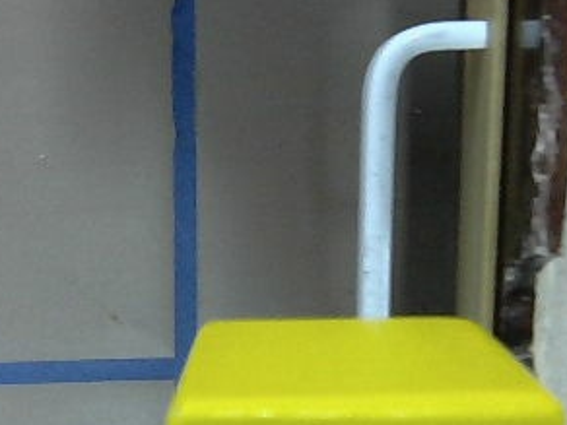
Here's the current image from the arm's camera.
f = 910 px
**Question:** What distance is the point at (x=228, y=123) from the camera at?
1) 387 millimetres
2) 84 millimetres
3) 180 millimetres
4) 833 millimetres
**Answer:** 1

**Question:** In three-dimensional space, how far apart are the point at (x=523, y=111) and the point at (x=228, y=123)?
1) 389 millimetres
2) 90 millimetres
3) 187 millimetres
**Answer:** 3

**Question:** What is the depth value of the point at (x=206, y=332)?
1) 158 millimetres
2) 904 millimetres
3) 282 millimetres
4) 505 millimetres
**Answer:** 1

**Question:** Depth to the point at (x=88, y=231), please.
1) 823 millimetres
2) 389 millimetres
3) 183 millimetres
**Answer:** 2

**Question:** Estimate the camera's range to the point at (x=523, y=111).
1) 130 millimetres
2) 77 millimetres
3) 220 millimetres
**Answer:** 3

**Question:** I'm trying to tell which is farther from the camera, the point at (x=206, y=109) or the point at (x=391, y=80).
1) the point at (x=206, y=109)
2) the point at (x=391, y=80)
**Answer:** 1

